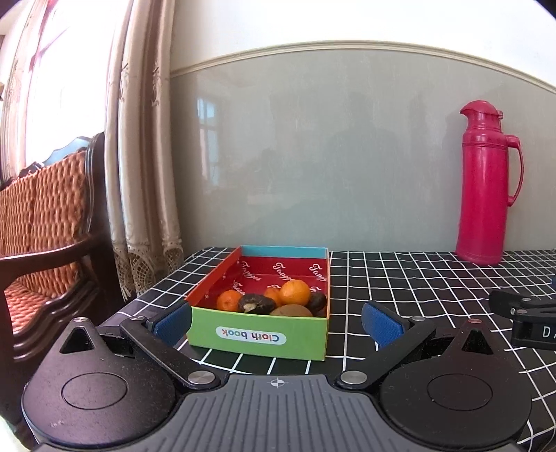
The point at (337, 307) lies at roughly 374 mm from the camera.
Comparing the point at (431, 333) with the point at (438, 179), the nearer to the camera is the point at (431, 333).
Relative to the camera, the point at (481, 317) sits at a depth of 289 mm.
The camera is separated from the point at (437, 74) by 483 mm.
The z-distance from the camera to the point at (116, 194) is 588 mm.
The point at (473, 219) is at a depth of 477 mm.
